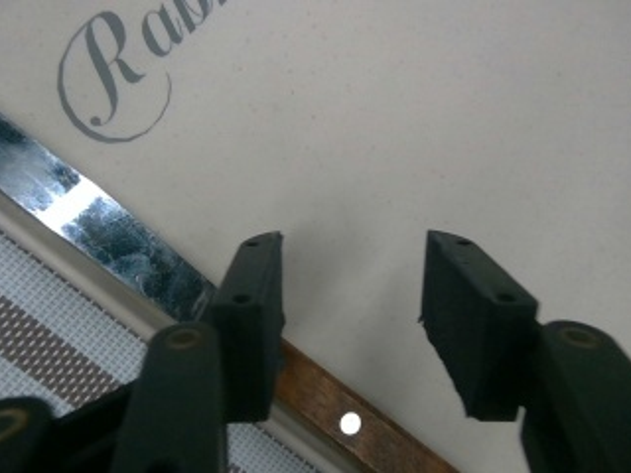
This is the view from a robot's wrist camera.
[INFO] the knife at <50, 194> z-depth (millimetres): 111
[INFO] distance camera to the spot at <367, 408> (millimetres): 126
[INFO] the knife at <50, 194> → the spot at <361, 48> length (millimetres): 103
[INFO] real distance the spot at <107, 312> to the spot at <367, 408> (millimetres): 78
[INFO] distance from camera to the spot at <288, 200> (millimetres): 130
